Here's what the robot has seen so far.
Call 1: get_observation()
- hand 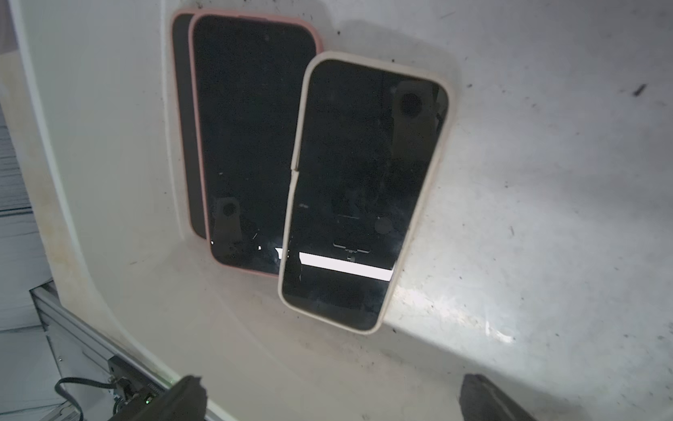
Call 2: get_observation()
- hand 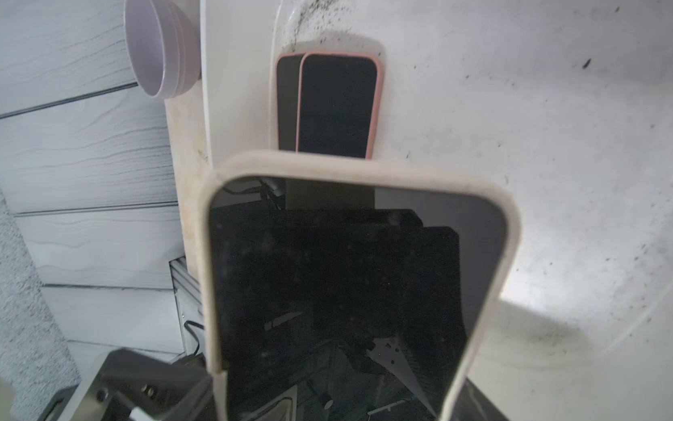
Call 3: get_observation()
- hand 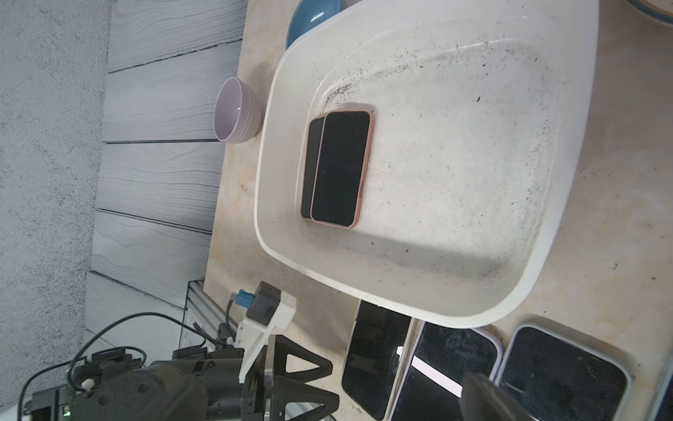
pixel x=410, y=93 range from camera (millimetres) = 331
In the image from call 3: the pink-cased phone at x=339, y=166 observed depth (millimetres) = 384
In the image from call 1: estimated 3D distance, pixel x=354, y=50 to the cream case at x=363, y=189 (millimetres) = 69
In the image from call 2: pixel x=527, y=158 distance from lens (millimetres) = 178
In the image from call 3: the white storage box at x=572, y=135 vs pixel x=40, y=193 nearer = white storage box at x=572, y=135
